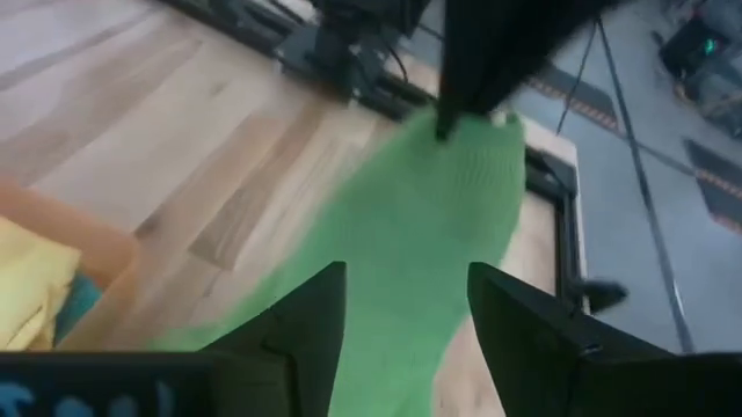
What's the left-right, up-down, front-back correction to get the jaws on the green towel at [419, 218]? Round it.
1 cm to the right, 1 cm up and 3 cm forward

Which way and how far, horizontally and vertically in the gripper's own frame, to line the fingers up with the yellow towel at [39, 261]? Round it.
21 cm to the left and 5 cm down

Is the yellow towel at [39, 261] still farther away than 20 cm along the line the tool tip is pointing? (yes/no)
No

